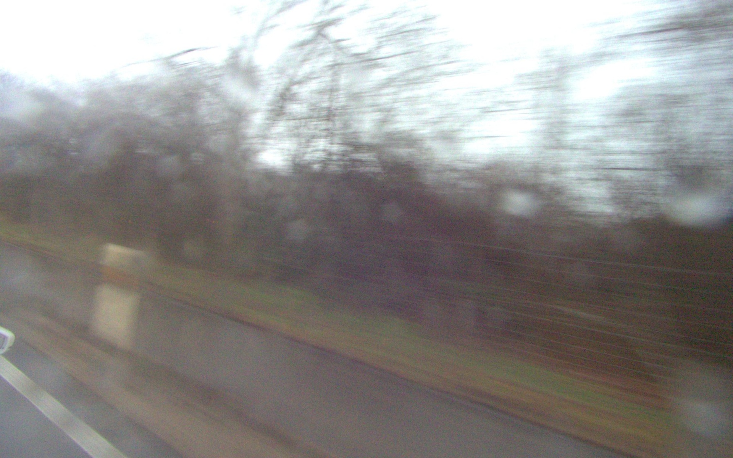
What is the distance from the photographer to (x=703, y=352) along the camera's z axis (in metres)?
6.41

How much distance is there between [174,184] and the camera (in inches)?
545

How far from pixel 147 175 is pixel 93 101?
2.95m

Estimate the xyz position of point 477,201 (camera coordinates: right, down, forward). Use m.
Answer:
(2.40, -0.79, 8.23)

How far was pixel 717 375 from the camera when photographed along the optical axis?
5.99 metres

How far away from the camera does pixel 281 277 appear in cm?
1097

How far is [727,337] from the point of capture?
631 centimetres

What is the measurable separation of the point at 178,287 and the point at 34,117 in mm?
13419

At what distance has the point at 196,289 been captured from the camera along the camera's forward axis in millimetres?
8614

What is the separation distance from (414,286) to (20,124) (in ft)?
65.5

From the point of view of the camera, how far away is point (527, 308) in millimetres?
7617

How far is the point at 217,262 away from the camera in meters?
11.3

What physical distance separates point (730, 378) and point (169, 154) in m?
14.9

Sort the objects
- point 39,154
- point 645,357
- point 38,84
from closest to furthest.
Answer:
1. point 645,357
2. point 38,84
3. point 39,154

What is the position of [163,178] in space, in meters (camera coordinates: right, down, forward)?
(-7.39, -2.13, 13.59)

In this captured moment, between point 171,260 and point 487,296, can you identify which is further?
point 171,260

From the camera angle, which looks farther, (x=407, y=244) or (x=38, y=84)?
(x=38, y=84)

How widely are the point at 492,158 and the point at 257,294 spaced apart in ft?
19.1

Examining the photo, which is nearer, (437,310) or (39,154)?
(437,310)

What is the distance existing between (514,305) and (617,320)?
1790 mm

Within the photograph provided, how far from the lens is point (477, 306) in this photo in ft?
27.9

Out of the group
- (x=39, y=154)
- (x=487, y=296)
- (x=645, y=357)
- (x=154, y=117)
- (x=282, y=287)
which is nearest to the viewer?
(x=645, y=357)

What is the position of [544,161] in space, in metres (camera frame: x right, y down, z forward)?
(2.89, -1.22, 6.17)
